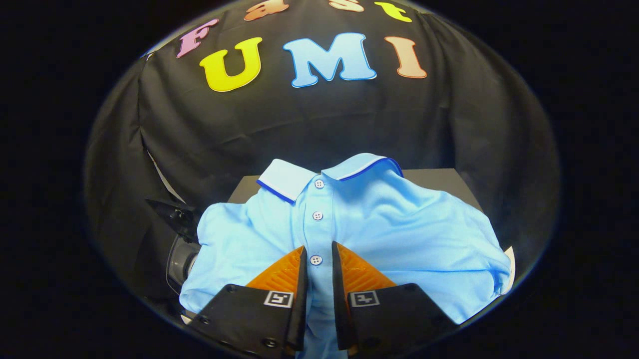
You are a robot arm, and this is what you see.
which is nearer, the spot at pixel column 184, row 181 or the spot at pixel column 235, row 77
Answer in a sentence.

The spot at pixel column 184, row 181 and the spot at pixel column 235, row 77 differ in depth, and the closer of them is the spot at pixel column 235, row 77.

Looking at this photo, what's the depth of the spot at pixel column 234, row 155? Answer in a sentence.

The depth of the spot at pixel column 234, row 155 is 0.703 m.

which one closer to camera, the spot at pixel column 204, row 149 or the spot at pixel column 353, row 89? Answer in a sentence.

Of the spot at pixel column 353, row 89 and the spot at pixel column 204, row 149, the one nearer the lens is the spot at pixel column 353, row 89.

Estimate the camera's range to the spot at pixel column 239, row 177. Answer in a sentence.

The spot at pixel column 239, row 177 has a depth from the camera of 0.778 m.

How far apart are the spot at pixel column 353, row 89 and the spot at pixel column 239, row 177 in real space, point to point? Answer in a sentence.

The distance of the spot at pixel column 353, row 89 from the spot at pixel column 239, row 177 is about 0.724 m.

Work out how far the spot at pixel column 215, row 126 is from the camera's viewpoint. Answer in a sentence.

The spot at pixel column 215, row 126 is at a depth of 0.592 m.

